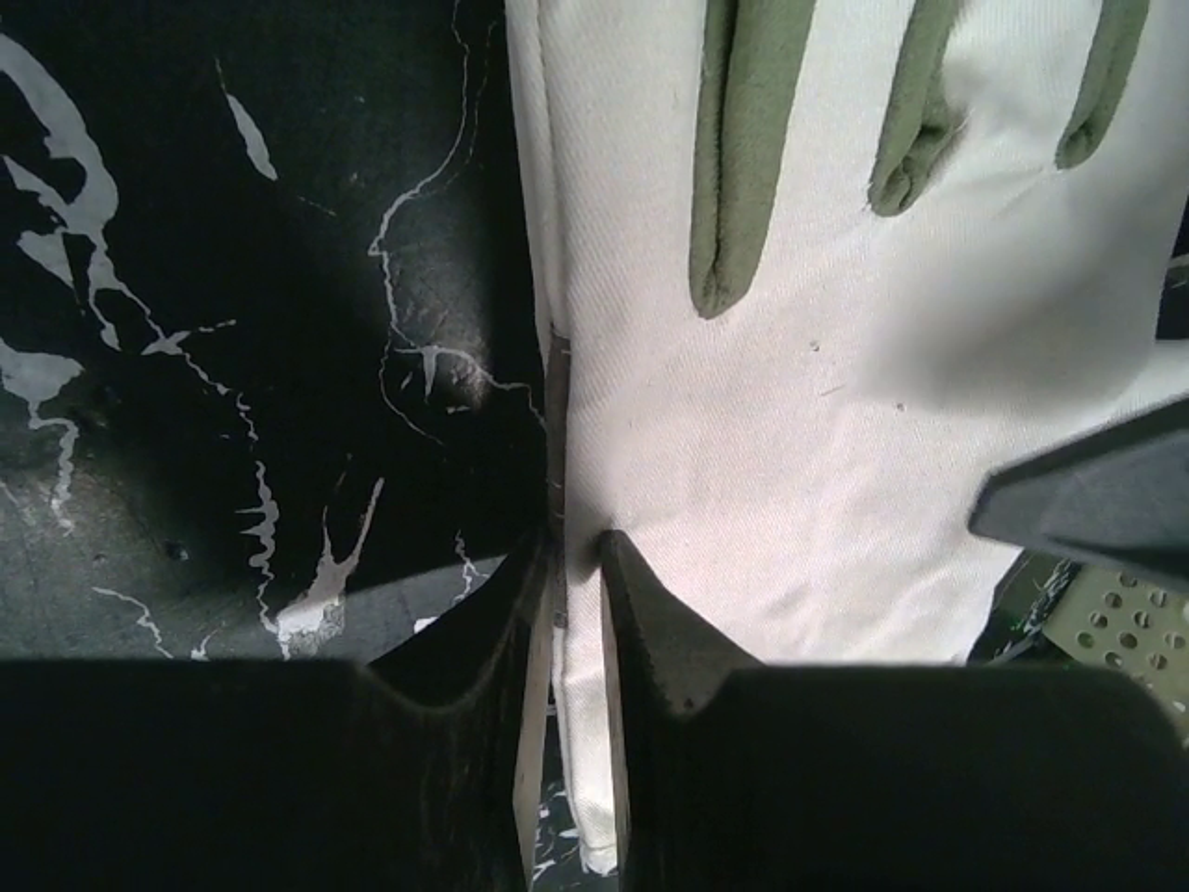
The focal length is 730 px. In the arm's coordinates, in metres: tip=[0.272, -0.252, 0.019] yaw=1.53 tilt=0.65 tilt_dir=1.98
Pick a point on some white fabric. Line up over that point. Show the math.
White fabric: at (790, 450)
Spot straight below the gripper: (576, 543)
Error right in the image ≈ 0.042 m
Error up in the image ≈ 0.016 m
Image right, in the arm's axes = (cos(yaw), sin(yaw)) = (cos(1.53), sin(1.53)) = (0.041, 0.999)
Image up, in the arm's axes = (-sin(yaw), cos(yaw)) = (-0.999, 0.041)
Move = error right × image right + error up × image up = 0.042 × (0.041, 0.999) + 0.016 × (-0.999, 0.041) = (-0.014, 0.043) m
New position = tip + move = (0.272, -0.252) + (-0.014, 0.043) = (0.258, -0.209) m
Length of the move = √((-0.014)² + 0.043²) = 0.045 m
Already lined up (within 0.02 m)? 0.045 ≥ 0.02, so no
